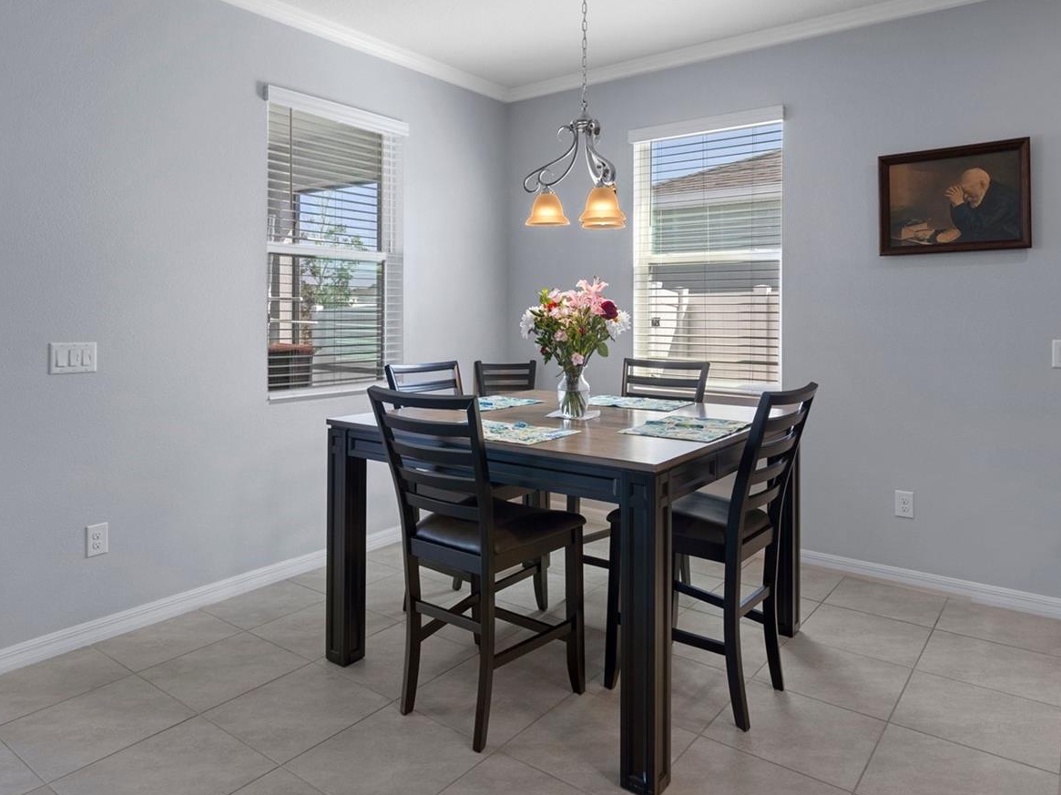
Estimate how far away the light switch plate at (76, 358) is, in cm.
271.0
